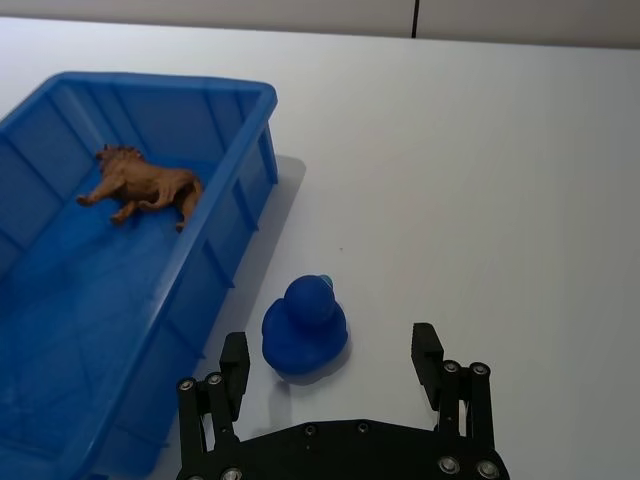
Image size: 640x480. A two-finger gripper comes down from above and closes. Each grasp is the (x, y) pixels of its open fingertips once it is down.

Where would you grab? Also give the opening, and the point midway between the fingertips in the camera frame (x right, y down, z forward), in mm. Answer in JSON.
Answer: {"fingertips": [[264, 280], [358, 386]], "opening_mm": 82, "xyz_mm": [-6, 48, 215]}

